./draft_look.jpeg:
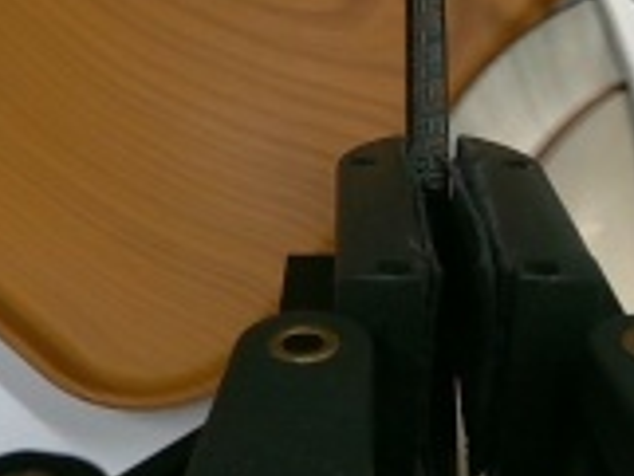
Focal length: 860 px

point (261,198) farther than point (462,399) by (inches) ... 4.9
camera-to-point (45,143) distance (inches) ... 8.6
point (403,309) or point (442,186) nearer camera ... point (403,309)
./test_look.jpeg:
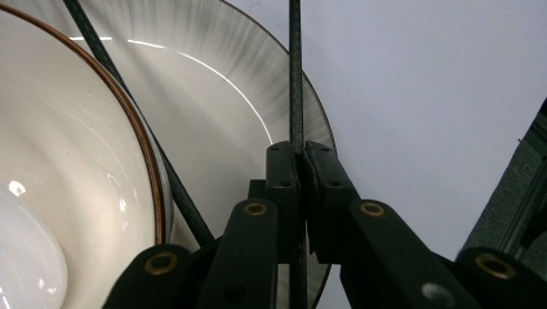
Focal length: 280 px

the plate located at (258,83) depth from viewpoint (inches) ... 5.1
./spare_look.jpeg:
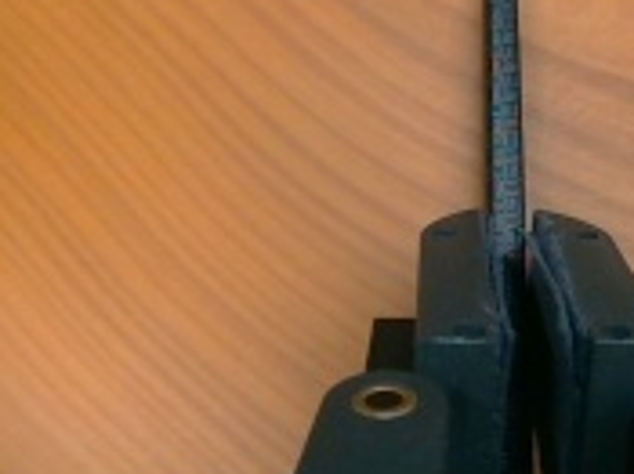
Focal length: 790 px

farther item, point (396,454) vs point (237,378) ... point (237,378)
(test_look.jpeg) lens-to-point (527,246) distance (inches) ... 33.3
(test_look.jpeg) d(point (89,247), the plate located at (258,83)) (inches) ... 3.7
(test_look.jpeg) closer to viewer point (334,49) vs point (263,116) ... point (263,116)
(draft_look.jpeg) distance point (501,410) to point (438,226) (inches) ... 1.0
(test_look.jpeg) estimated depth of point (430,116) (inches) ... 6.5
